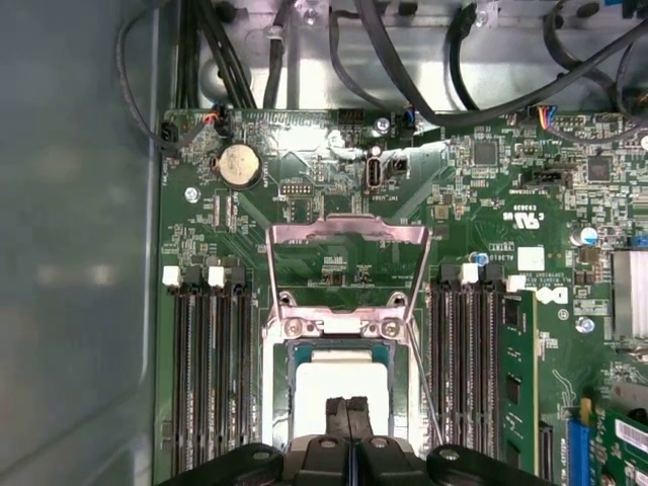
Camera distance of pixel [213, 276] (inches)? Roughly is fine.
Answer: The camera is 7 inches from pixel [213, 276].
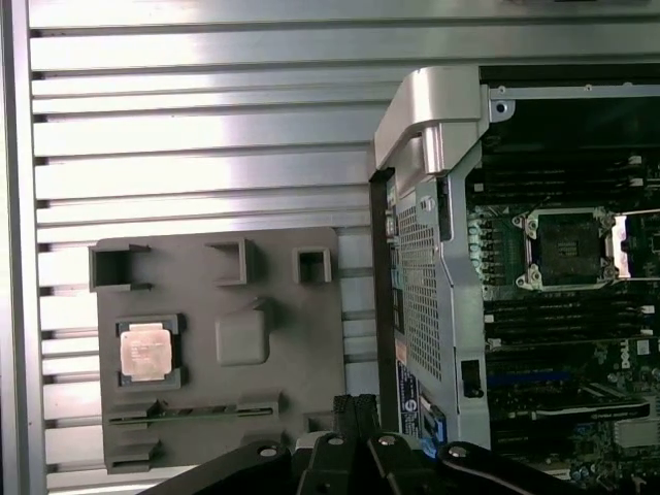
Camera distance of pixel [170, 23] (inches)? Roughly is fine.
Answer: The camera is 15 inches from pixel [170, 23].
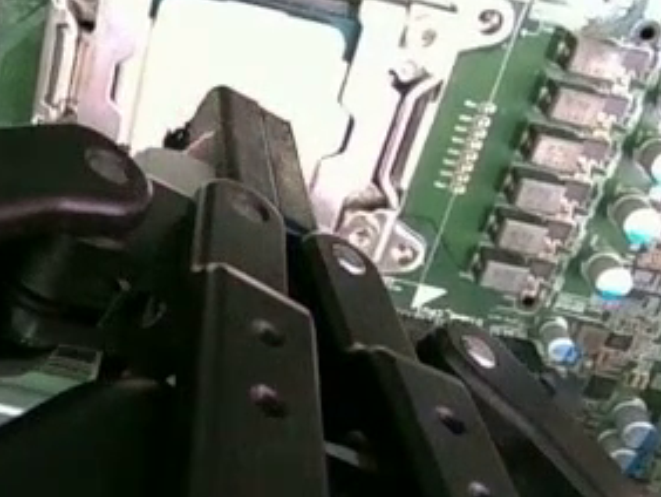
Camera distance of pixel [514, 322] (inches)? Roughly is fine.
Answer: The camera is 9 inches from pixel [514, 322].
